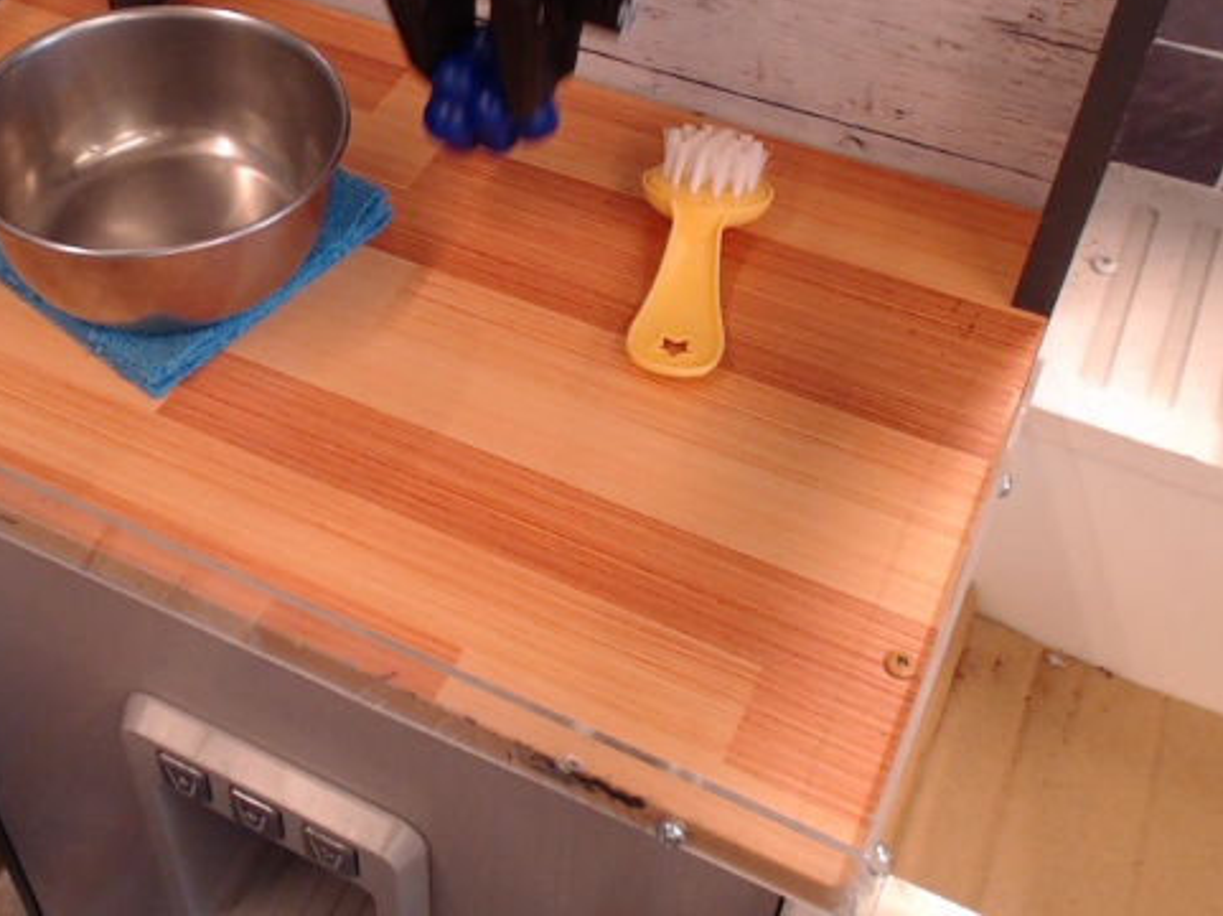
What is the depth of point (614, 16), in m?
0.430
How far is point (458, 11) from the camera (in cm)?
48.8
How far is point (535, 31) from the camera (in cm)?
44.1
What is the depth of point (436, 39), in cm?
48.4
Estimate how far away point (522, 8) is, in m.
0.437
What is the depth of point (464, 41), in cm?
49.7
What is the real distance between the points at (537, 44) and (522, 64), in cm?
1.1
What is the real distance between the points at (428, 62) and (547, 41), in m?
0.052
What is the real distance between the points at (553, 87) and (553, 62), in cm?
0.9
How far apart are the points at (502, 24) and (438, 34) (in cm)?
4.1
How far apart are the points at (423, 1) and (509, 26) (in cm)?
3.7
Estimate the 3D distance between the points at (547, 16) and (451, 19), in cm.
5.4
